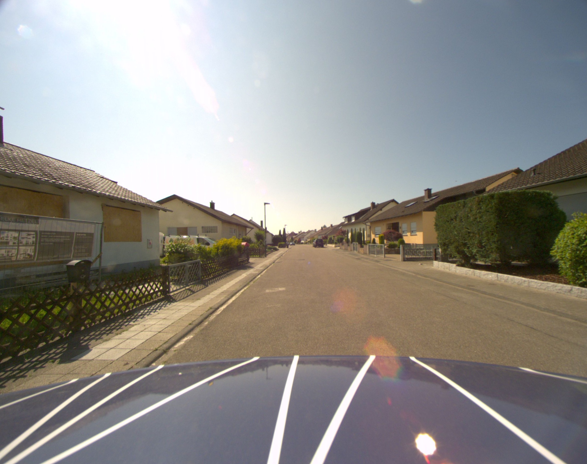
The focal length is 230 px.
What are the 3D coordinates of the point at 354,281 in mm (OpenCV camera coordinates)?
(2366, 1926, 8584)

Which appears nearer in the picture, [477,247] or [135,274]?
[477,247]

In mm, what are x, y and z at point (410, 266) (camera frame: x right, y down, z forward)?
(6435, 1925, 12151)

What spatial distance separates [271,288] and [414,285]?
4965mm

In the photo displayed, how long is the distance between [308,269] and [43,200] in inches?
424

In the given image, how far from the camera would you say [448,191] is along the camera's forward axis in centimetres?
2439

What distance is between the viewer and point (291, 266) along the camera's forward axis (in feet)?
46.8

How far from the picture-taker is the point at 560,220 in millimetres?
8838

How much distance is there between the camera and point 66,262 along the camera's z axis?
5.15m

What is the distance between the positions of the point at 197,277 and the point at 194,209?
61.3 feet

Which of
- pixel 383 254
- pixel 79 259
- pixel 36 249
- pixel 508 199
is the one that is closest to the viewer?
pixel 36 249

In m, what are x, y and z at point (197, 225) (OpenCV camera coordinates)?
(-10.43, -0.69, 24.81)

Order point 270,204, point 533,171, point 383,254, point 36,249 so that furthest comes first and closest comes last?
1. point 270,204
2. point 383,254
3. point 533,171
4. point 36,249

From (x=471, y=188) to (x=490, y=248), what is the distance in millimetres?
16000

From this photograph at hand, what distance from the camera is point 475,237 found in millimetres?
8234

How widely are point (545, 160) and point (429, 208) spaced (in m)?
9.33

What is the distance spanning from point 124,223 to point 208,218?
1383cm

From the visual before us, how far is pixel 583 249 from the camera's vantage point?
5.34 meters

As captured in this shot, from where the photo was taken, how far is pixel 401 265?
13036mm

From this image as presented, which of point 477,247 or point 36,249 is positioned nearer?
point 36,249

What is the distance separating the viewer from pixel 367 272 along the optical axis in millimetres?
10941

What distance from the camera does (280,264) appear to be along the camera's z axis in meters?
15.7

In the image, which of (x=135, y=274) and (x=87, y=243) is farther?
(x=135, y=274)
